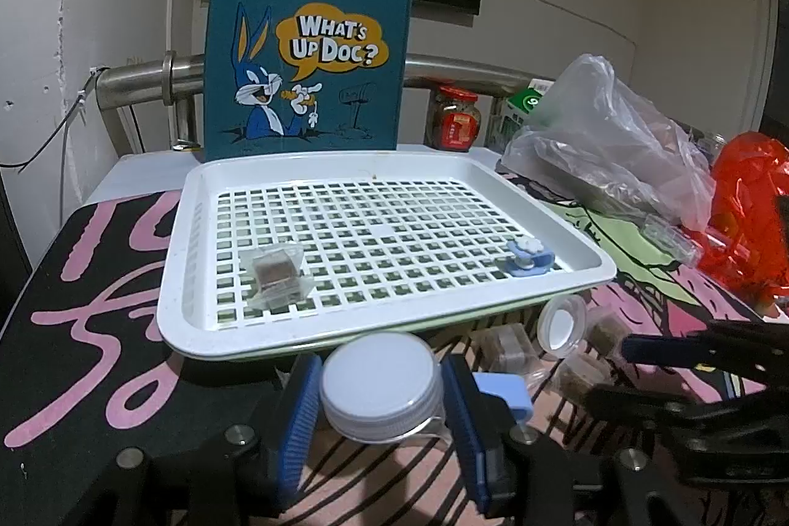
Prompt: Camera-relative depth: does the jar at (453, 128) move closer or farther to get to the white slotted tray at (405, 236)?
Response: closer

Prompt: Moving the white lid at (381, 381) toward the jar: up or down, as seen in the picture?
Response: up

Prompt: Considering only the vertical axis of the image, is the white lid down or up from the white slotted tray at (405, 236)?
Response: down

Prompt: If the gripper picked up the jar, would it bring it closer to the camera or farther from the camera to place it at the white lid?
Response: closer

Prompt: Is the white lid less wide than 2.1 centimeters? Write 1 for yes and 0 for no.
Response: 0

